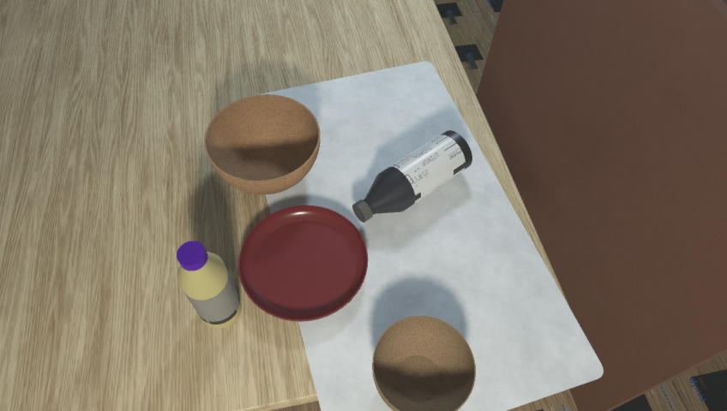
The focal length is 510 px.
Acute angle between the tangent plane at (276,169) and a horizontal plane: 0 degrees
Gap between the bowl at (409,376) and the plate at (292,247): 0.072 m
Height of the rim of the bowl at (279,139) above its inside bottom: 0.077 m
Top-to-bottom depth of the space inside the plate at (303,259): 0.017 m
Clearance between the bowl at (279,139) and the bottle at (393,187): 0.080 m
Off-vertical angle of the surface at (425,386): 90 degrees
